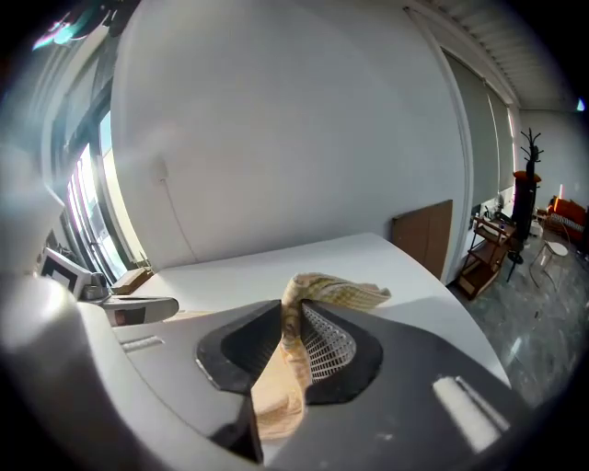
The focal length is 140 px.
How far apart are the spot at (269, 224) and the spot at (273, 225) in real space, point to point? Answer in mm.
It comes to 21 millimeters.
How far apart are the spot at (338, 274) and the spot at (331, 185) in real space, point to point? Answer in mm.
It comes to 388 millimeters.
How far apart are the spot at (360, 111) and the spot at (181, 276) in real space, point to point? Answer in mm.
It comes to 1083 millimeters.
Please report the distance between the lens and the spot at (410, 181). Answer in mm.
It's roughly 574 millimeters from the lens.
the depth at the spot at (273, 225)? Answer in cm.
60.9 centimeters, roughly.
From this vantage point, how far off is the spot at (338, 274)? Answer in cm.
Depth: 33.6 centimeters.
